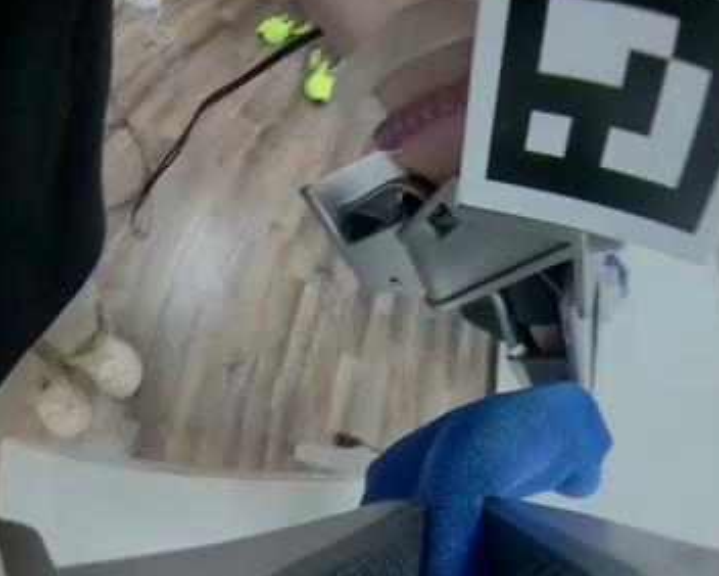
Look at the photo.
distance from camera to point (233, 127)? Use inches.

56.1

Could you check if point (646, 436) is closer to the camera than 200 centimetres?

Yes

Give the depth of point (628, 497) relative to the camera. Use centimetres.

78.0

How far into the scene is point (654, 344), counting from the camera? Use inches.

39.3

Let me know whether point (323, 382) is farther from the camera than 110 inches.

No

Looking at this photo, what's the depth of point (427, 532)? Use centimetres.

7.8

